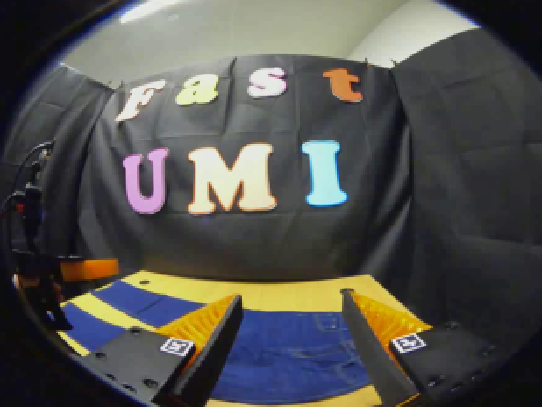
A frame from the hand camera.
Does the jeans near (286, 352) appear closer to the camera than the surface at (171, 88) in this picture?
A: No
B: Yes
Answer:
B: Yes
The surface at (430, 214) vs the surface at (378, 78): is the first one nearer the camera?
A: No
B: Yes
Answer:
B: Yes
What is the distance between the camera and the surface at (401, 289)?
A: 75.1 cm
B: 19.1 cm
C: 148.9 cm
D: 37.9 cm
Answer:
A: 75.1 cm
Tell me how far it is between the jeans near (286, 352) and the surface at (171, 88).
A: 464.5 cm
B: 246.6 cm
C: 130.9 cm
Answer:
C: 130.9 cm
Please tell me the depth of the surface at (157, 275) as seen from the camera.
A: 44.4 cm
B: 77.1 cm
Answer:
B: 77.1 cm
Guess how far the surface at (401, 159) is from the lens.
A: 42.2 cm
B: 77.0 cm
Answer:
B: 77.0 cm
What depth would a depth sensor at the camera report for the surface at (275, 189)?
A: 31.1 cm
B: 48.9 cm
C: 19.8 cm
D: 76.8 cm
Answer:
D: 76.8 cm
